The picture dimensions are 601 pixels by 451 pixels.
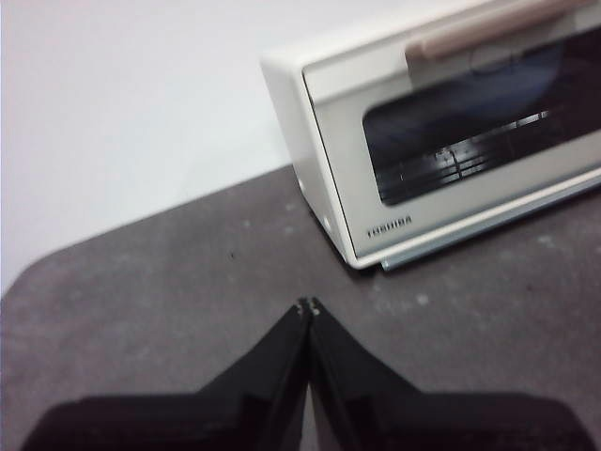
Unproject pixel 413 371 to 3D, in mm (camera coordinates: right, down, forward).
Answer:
(72, 99, 292)

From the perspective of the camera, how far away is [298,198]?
61.8 centimetres

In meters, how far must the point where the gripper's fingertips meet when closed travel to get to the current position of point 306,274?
0.314

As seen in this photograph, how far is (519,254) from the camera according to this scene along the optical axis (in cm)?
36.6

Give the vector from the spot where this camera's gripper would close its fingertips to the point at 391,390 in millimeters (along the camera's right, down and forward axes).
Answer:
(14, 1, -45)

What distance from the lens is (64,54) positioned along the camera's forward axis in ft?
2.034

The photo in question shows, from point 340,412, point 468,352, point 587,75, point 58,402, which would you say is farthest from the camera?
point 58,402

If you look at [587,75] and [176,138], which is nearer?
[587,75]

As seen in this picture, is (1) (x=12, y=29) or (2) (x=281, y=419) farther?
(1) (x=12, y=29)

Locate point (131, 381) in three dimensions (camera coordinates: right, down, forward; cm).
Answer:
(-15.1, 13.4, 37.0)

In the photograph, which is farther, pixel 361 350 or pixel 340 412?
pixel 361 350

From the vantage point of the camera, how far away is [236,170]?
0.745 meters

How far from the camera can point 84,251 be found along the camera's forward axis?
685 millimetres

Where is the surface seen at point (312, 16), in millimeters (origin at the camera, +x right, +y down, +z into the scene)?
(8, -331, 677)

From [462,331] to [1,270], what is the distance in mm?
748

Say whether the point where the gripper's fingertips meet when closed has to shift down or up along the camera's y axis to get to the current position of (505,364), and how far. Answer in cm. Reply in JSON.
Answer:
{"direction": "down", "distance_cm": 5.9}

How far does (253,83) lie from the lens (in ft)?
2.276

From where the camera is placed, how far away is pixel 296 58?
0.300 meters

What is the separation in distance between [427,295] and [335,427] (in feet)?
0.946

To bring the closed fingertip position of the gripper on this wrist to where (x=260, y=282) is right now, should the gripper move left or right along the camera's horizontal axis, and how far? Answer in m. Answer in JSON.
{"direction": "left", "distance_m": 0.050}

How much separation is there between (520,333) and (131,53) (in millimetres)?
628

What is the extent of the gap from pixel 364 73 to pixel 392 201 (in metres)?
0.106

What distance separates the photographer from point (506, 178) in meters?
0.371

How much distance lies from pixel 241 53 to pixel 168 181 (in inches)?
9.57

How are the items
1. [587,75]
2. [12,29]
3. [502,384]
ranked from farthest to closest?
[12,29]
[587,75]
[502,384]

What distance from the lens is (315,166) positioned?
0.349m

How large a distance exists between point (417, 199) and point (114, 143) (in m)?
0.524
